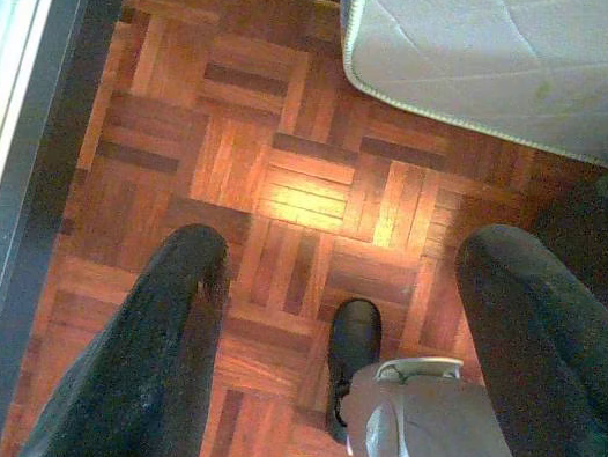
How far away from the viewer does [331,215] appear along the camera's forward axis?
0.667 m

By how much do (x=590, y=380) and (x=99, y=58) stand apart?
28.75 inches

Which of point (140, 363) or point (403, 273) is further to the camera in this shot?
point (403, 273)

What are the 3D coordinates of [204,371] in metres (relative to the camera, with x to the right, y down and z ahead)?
(-0.017, 0.025, 0.080)

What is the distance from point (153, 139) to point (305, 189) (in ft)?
0.756

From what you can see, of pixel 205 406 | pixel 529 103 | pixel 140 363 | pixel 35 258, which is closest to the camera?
pixel 140 363

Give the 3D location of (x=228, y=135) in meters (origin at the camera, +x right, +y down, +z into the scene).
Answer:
(-0.109, -0.133, 0.670)

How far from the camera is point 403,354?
0.660 metres

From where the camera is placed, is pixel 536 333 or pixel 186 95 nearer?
pixel 536 333

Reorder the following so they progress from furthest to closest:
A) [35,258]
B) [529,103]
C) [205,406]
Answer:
[35,258] > [529,103] > [205,406]

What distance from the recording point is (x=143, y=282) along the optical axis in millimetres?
76

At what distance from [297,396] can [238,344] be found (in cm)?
11.1

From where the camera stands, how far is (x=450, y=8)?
0.382 metres

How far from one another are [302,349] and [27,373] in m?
0.390

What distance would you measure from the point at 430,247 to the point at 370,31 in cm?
32.1

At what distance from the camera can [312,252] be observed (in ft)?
2.187

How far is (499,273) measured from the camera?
0.084 m

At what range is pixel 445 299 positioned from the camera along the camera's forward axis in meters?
0.658

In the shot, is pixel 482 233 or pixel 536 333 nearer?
pixel 536 333

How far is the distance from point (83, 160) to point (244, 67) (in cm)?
26.6

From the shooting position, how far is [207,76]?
2.203ft

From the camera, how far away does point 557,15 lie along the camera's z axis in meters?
0.352

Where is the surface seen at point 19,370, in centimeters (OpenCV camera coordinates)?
(-40.1, 20.0, 65.5)
